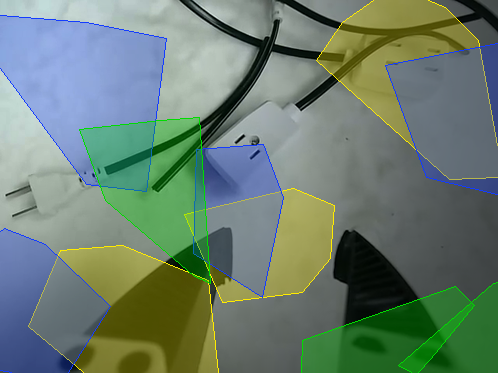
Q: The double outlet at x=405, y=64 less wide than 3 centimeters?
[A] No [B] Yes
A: [A] No
